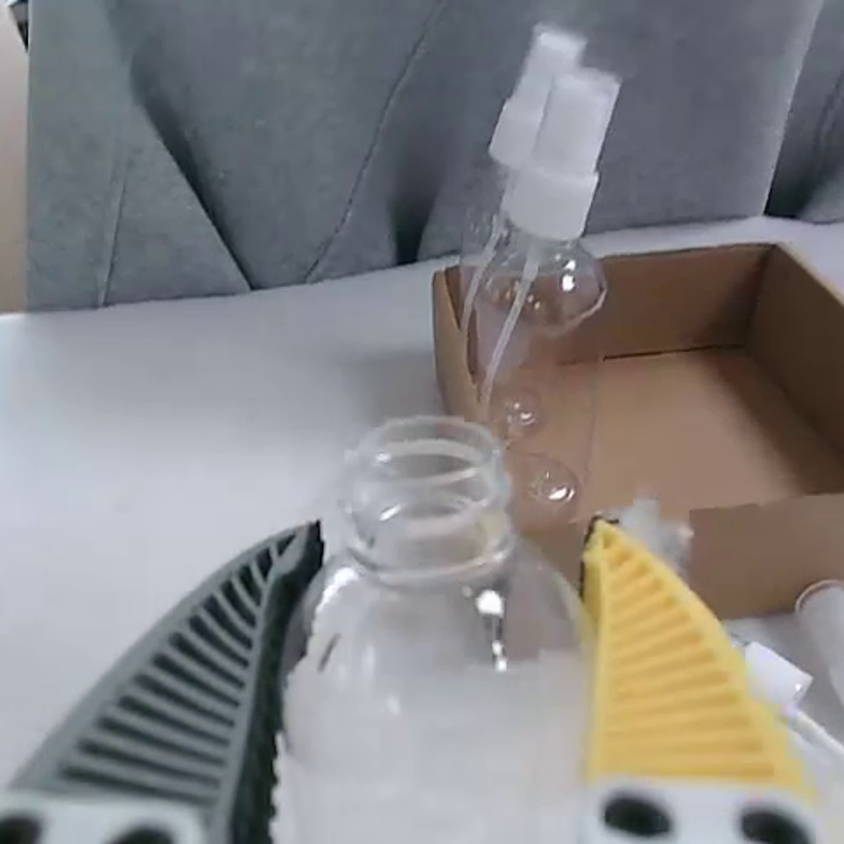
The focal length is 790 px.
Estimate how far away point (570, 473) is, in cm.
30.2
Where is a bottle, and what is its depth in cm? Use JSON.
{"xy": [436, 654], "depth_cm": 9.3}
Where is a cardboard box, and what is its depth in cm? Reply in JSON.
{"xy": [749, 403], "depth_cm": 34.3}
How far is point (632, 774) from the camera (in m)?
0.079
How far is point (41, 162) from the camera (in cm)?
38.1
